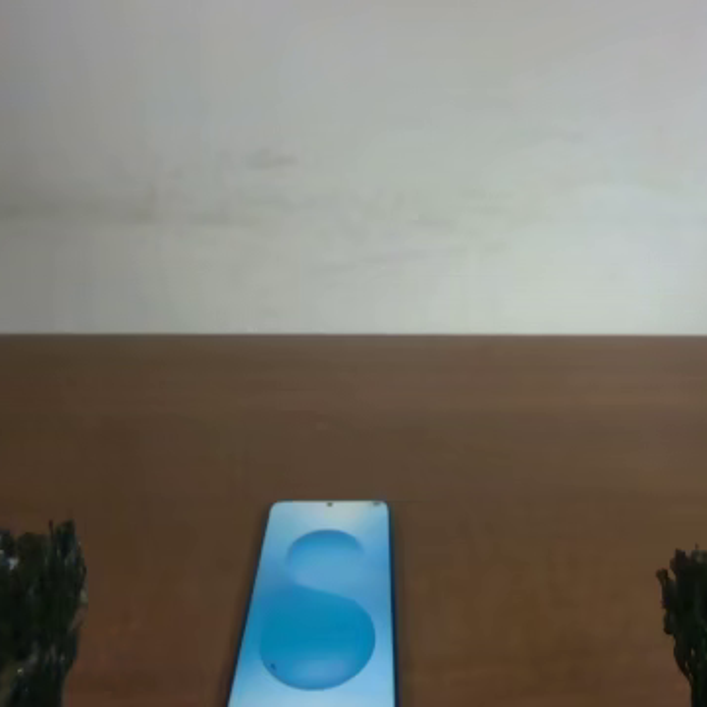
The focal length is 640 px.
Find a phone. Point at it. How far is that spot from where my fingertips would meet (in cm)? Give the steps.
Where the fingertips would meet: at (381, 580), depth ≈ 9.5 cm
Phone: at (319, 629), depth ≈ 30.8 cm
Forward = object depth - fingertip depth = 30.8 - 9.5 = 21.3 cm
Right of the fingertips ≈ -3.3 cm
Down from the fingertips ≈ 10.0 cm
Distance = sqrt(forward^2 + right^2 + down^2) = sqrt(21.3^2 + (-3.3)^2 + 10.0^2) = 23.8 cm
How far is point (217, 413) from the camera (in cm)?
50.2
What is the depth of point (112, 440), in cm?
46.2
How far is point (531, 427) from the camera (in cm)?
49.9
